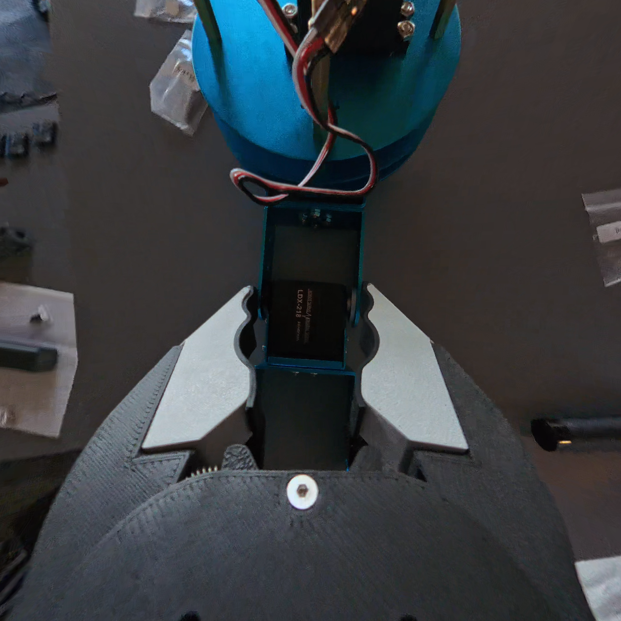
1. Estimate how far from the lens the blue metal bracket @ (312, 242) is.
[A] 17cm [B] 11cm [C] 39cm [D] 26cm
A
2. Estimate how far from the lens the surface at (614, 247) is.
[A] 16cm [B] 30cm
A
3. Estimate how far from the lens the black servo @ (307, 319) is.
[A] 14cm [B] 10cm [C] 21cm [D] 32cm
A
4. Estimate how far from the lens the surface at (67, 22) is.
[A] 36cm [B] 10cm [C] 19cm
C
5. Estimate how far from the lens the surface at (186, 164) is.
[A] 37cm [B] 78cm [C] 18cm [D] 166cm
C
6. Estimate how far from the lens the surface at (62, 413) is.
[A] 51cm [B] 87cm
A
7. Estimate how far the blue metal bracket @ (312, 242) lies from the black servo @ (307, 319) in the physical scene.
[A] 3cm [B] 1cm [C] 6cm [D] 2cm
C
